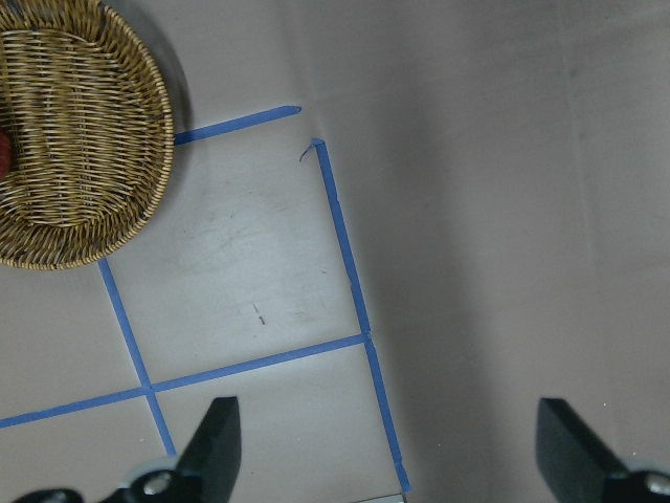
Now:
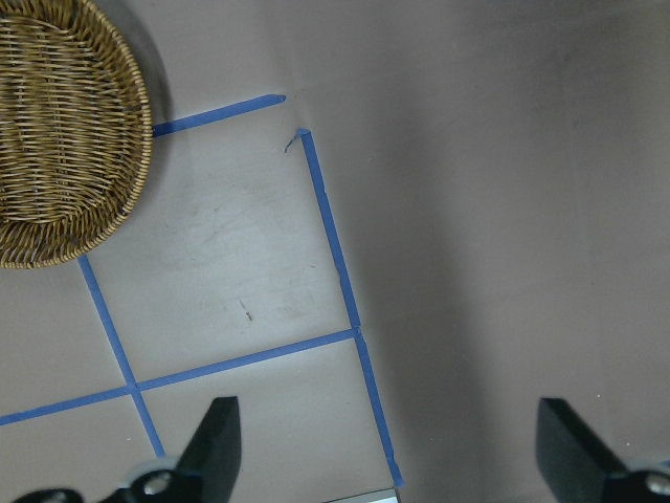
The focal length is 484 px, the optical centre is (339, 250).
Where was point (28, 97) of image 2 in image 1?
[56, 106]
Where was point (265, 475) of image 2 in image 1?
[274, 478]
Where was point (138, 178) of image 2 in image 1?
[159, 184]
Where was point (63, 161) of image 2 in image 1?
[87, 168]
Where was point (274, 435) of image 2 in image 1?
[284, 438]
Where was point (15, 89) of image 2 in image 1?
[43, 98]
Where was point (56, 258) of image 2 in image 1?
[78, 260]
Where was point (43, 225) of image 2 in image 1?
[66, 229]
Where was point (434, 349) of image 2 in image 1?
[443, 355]
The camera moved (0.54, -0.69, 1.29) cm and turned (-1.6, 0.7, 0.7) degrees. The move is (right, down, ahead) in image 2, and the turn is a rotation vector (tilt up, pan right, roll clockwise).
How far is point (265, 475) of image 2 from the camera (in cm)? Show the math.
In image 1: (274, 478)
Lens distortion: small
With the camera's turn undone = (274, 478) rotated by (1.6, -0.7, -0.7) degrees = (272, 463)
Parallax in y = 463 − 475 = -12 px
Pixels from centre = 463 − 250 = 213 px
Depth = (focal length × move down − pixels from centre × move ahead) ÷ parallax = (484 × (-0.69) − 213 × 1.29) ÷ (-12) = (-333.96 − 274.77) ÷ (-12) = -608.73 ÷ (-12) = 50.7 cm
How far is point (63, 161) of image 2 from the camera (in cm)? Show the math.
In image 1: (87, 168)
Lens distortion: small
With the camera's turn undone = (87, 168) rotated by (1.6, -0.7, -0.7) degrees = (77, 157)
Parallax in x = 77 − 63 = 14 px
Pixels from centre = 77 − 339 = -262 px
Depth = (focal length × move right − pixels from centre × move ahead) ÷ parallax = (484 × 0.54 − (-262) × 1.29) ÷ 14 = (261.36 − (-337.98)) ÷ 14 = 599.34 ÷ 14 = 42.8 cm
